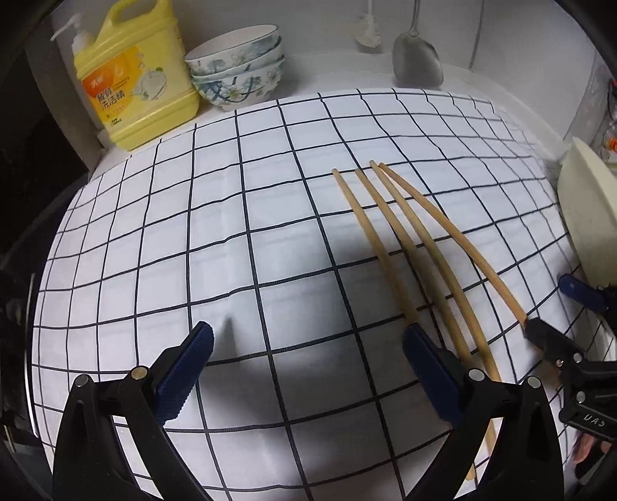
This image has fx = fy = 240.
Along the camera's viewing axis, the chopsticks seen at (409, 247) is 0.14 metres out.
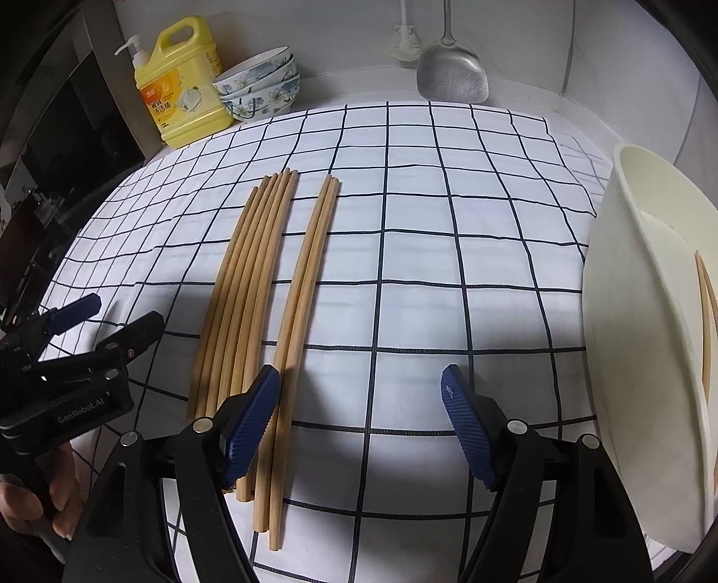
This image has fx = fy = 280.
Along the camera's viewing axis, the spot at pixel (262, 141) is 0.26 metres out.
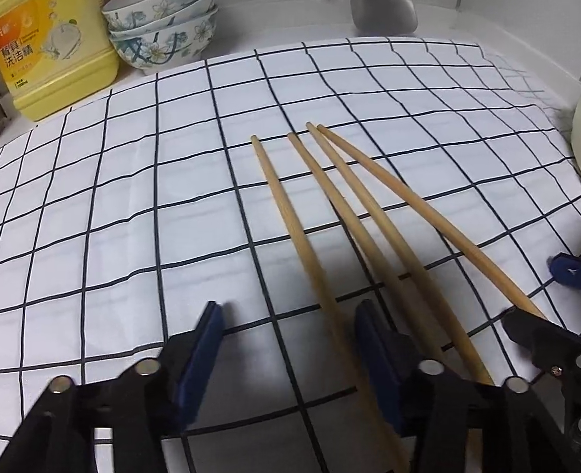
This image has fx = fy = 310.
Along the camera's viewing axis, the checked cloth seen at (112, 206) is 0.16 metres out.
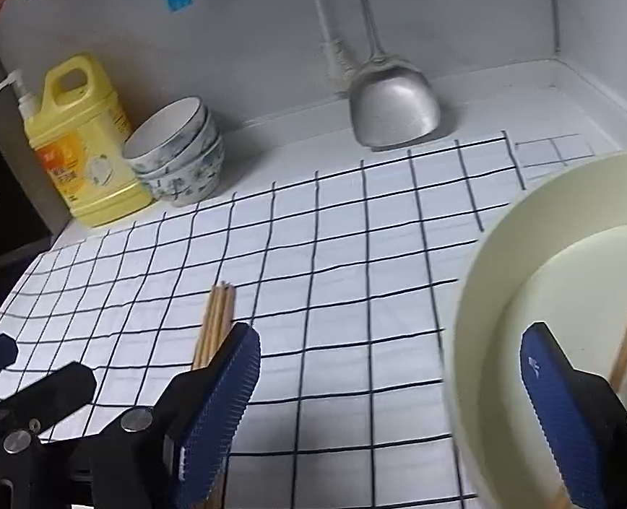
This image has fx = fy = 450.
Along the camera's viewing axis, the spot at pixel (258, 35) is 0.48 metres out.
